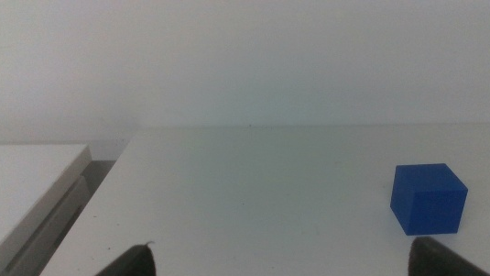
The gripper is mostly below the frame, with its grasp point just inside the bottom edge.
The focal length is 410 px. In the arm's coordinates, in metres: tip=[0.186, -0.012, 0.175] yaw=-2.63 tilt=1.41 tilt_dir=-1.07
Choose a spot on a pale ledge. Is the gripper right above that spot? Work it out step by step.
Pale ledge: at (26, 196)
Spot straight below the gripper: below the image
Error right in the image ≈ -0.269 m
Error up in the image ≈ 0.303 m
Image right, in the arm's axes = (cos(yaw), sin(yaw)) = (cos(-2.63), sin(-2.63)) = (-0.872, -0.490)
Image up, in the arm's axes = (-sin(yaw), cos(yaw)) = (0.490, -0.872)
Move = error right × image right + error up × image up = -0.269 × (-0.872, -0.490) + 0.303 × (0.490, -0.872) = (0.383, -0.132) m
Target = tip + move = (0.186, -0.012) + (0.383, -0.132) = (0.569, -0.144) m
Length of the move = √(0.383² + (-0.132)²) = 0.405 m
Lined up (within 0.02 m)? 0.405 ≥ 0.02, so no
